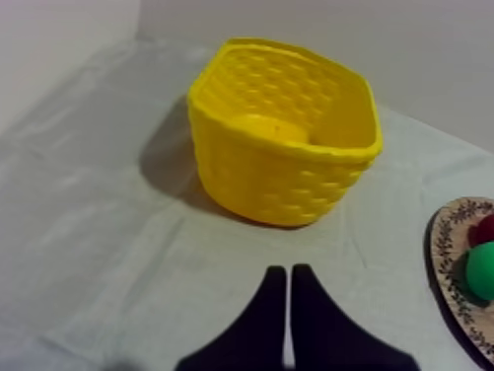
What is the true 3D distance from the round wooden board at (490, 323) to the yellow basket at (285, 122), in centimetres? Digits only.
37.5
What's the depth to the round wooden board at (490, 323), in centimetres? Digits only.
34.4
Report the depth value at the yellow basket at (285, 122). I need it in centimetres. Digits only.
53.8
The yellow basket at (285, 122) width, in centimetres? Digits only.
17.5
